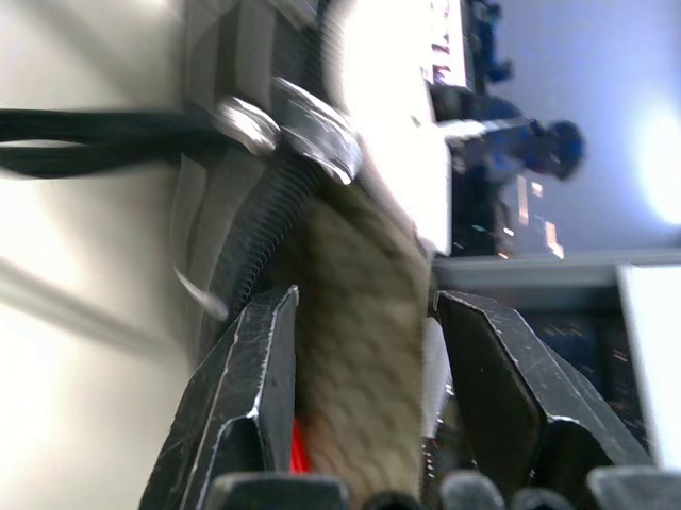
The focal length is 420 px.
Q1. The spot at pixel (464, 321) to the spot at pixel (293, 28), how far (cm)?
A1. Estimated: 8 centimetres.

Q2. How far back from the lens is the spot at pixel (464, 321) (cm)?
A2. The spot at pixel (464, 321) sits about 8 centimetres away.

Q3. The spot at pixel (501, 336) from the spot at pixel (255, 344), distance (cm)?
A3. ~4 centimetres

Q4. Please tell me the depth of the spot at pixel (501, 336) as seen from the camera. [cm]
A4. I'd say 7 centimetres.

Q5. Give me the range from the camera to the spot at pixel (293, 28). [cm]
A5. 10 centimetres or so.

Q6. Give me the depth of the spot at pixel (247, 223). [cm]
A6. The depth is 10 centimetres.

Q7. What's the distance to the spot at pixel (211, 373) from the camera position (cm)?
A7. About 7 centimetres from the camera.

